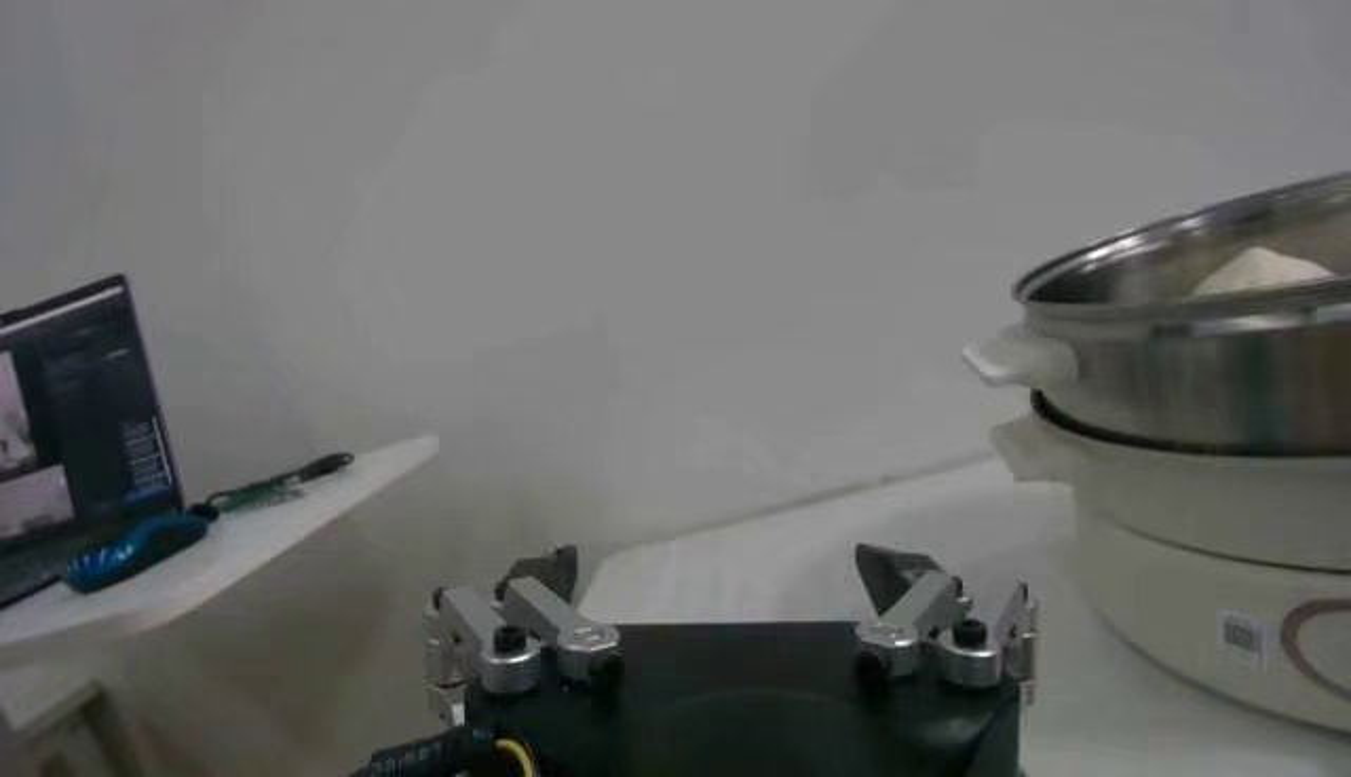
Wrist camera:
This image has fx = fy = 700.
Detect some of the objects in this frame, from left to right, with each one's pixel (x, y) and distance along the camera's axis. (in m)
1. black laptop: [85, 455], 0.719 m
2. blue computer mouse: [155, 539], 0.515 m
3. white electric steamer pot: [1202, 448], 0.307 m

